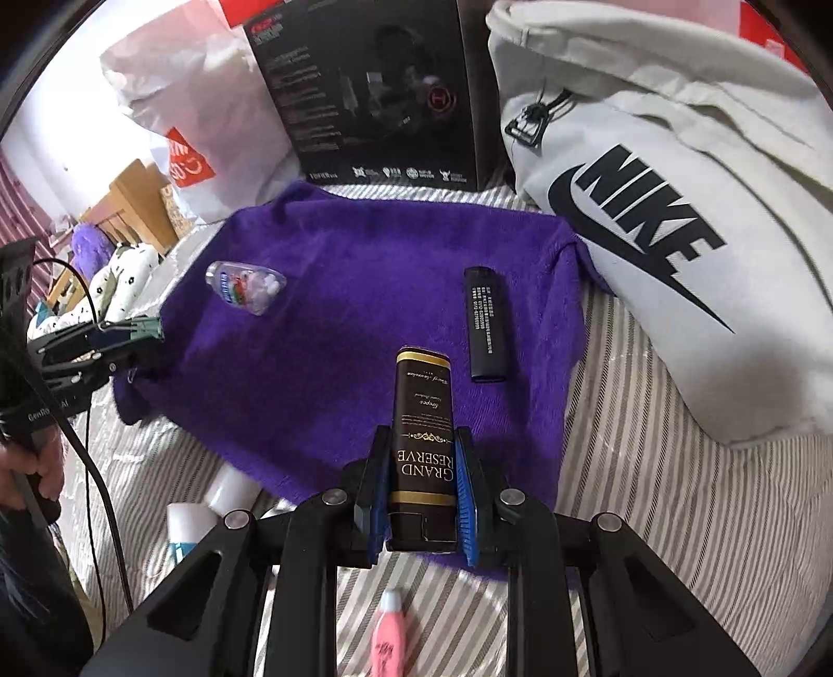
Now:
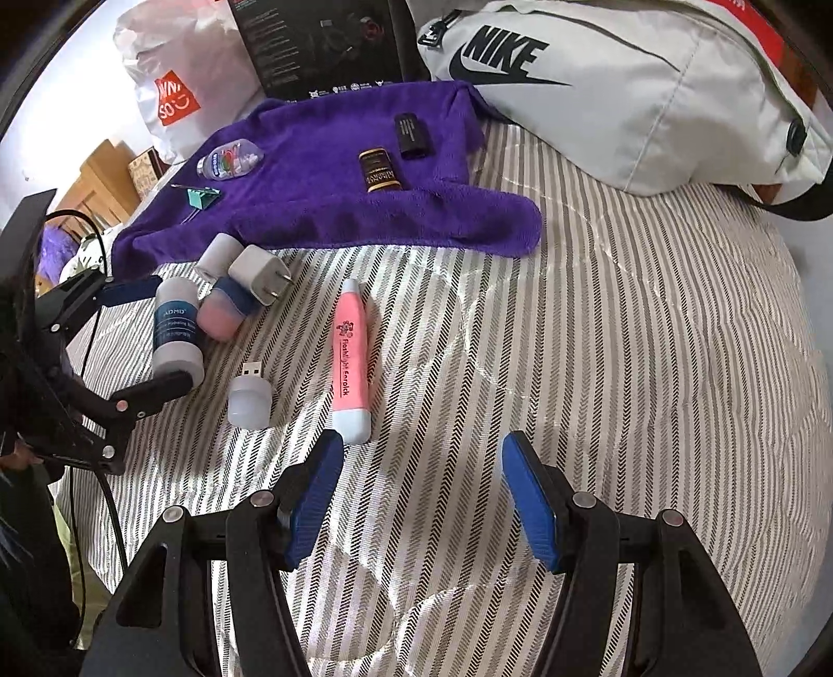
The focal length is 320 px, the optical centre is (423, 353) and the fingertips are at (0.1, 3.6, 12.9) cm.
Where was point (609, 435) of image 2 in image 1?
out of view
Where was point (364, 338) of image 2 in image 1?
[403, 657]
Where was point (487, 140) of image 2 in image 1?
[587, 338]
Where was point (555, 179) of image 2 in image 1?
[658, 437]
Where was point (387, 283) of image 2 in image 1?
[432, 595]
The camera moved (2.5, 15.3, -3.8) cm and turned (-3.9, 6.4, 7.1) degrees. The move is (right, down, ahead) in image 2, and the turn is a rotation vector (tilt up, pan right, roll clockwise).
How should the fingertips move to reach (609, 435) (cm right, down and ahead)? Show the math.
In image 1: out of view, so can't triangulate
Depth: about 12.6 cm
Right of the camera: about 8.6 cm
Down from the camera: about 3.8 cm
From the fingertips = (right, down, depth) - fingertips = (8.6, 3.8, 12.6) - (0.1, 3.6, 12.9) = (8.5, 0.2, -0.3) cm
Between the fingers? no
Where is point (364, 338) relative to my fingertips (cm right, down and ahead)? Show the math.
In image 1: (403, 657)
Lens distortion: too large to triangulate
Depth: about 15.4 cm
Right of the camera = (x - centre x) * depth / focal length = (364 - 423) * 15.4 / 320 = -2.8 cm
Down from the camera = (y - centre y) * depth / focal length = (338 - 353) * 15.4 / 320 = -0.7 cm
From the fingertips = (right, down, depth) - fingertips = (-2.8, -0.7, 15.4) - (0.1, 3.6, 12.9) = (-2.9, -4.3, 2.5) cm
Between the fingers? no
